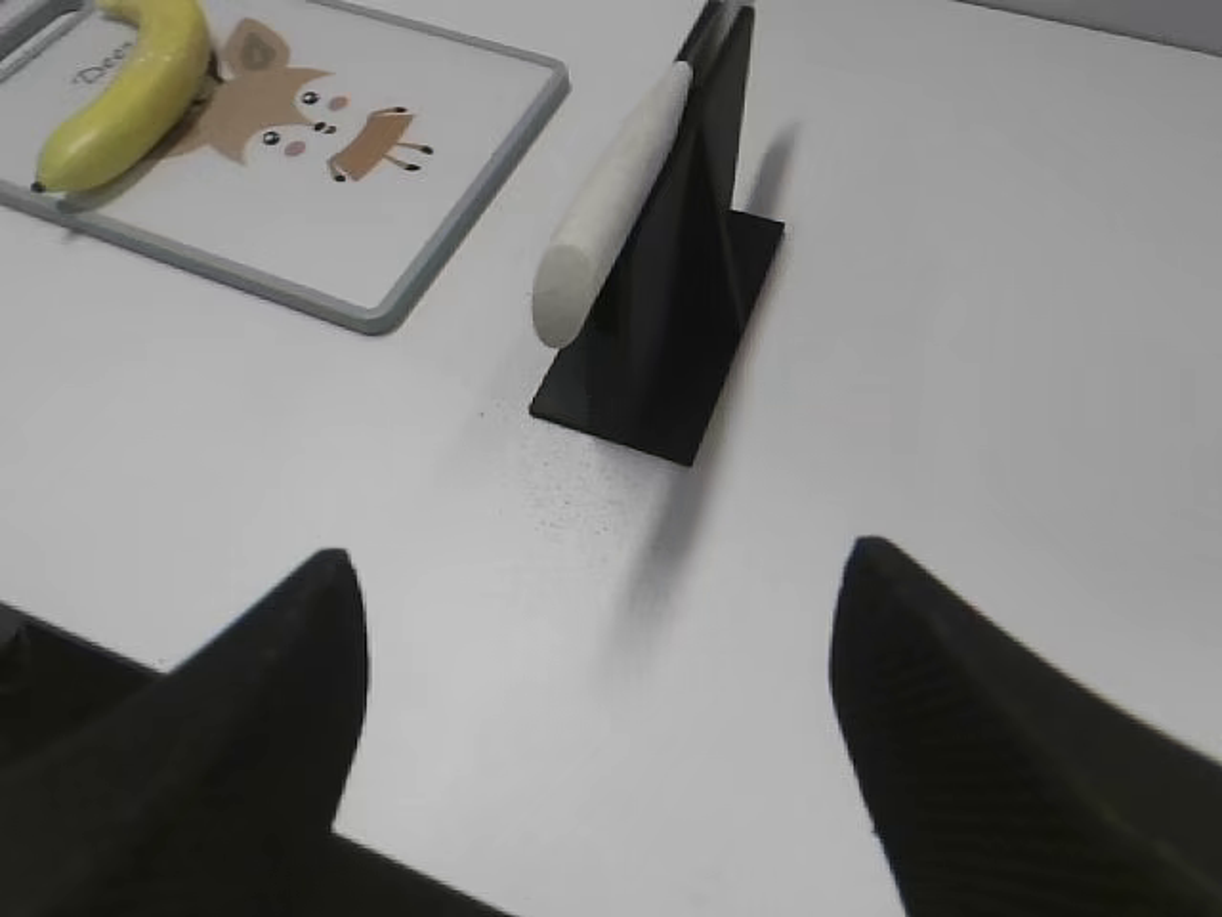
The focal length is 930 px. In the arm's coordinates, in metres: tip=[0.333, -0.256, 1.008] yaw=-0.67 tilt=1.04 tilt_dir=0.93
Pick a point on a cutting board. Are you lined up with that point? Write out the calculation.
Cutting board: at (325, 176)
Spot straight below the gripper: (624, 910)
Offset right in the image ~ -0.152 m
Offset up in the image ~ 0.351 m
Image right, in the arm's axes = (cos(yaw), sin(yaw)) = (cos(-0.67), sin(-0.67)) = (0.784, -0.621)
Image up, in the arm's axes = (-sin(yaw), cos(yaw)) = (0.621, 0.784)
Move = offset right * image right + offset up * image up = -0.152 * (0.784, -0.621) + 0.351 * (0.621, 0.784) = (0.099, 0.370) m
Goal = tip + move = (0.333, -0.256) + (0.099, 0.370) = (0.432, 0.114) m
Distance to move = sqrt(0.099**2 + 0.370**2) = 0.383 m
Lined up (within 0.02 m)? 0.383 >= 0.02, so no
